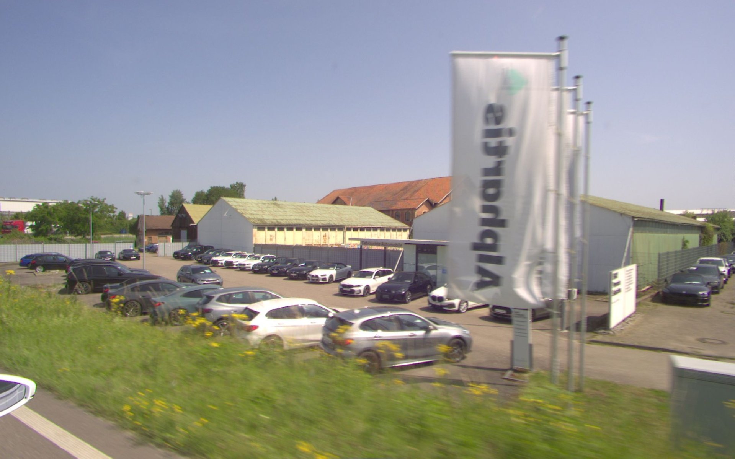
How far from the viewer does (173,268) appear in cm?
3770

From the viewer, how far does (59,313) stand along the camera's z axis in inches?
291

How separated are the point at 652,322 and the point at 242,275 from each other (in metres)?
28.8

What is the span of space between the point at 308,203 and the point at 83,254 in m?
31.9

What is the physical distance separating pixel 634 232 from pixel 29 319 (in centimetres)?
2708

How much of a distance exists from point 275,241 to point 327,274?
21.8 metres

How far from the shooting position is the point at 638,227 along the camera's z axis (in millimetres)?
23029

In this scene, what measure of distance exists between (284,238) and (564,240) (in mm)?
44884

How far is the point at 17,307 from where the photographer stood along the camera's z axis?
7.57 m

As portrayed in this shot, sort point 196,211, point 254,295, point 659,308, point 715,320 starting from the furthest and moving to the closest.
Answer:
point 196,211 > point 659,308 > point 715,320 > point 254,295

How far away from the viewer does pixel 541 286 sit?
669 centimetres

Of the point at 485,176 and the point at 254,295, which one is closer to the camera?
the point at 485,176

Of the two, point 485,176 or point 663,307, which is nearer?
point 485,176

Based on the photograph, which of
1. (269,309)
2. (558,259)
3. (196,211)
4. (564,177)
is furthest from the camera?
(196,211)

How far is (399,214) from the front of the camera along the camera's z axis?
2828 inches

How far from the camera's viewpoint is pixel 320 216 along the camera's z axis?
5679 centimetres

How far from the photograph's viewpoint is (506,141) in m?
5.35

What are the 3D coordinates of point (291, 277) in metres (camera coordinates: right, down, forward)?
(-6.15, 3.20, 30.45)

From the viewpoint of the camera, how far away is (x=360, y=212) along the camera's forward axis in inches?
2617

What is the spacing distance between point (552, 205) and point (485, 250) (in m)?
1.82

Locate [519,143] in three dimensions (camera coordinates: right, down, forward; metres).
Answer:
(2.15, -1.28, 5.35)

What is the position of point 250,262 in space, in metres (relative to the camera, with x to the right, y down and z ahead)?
(-11.65, 2.51, 37.14)

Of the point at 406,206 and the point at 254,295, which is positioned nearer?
the point at 254,295
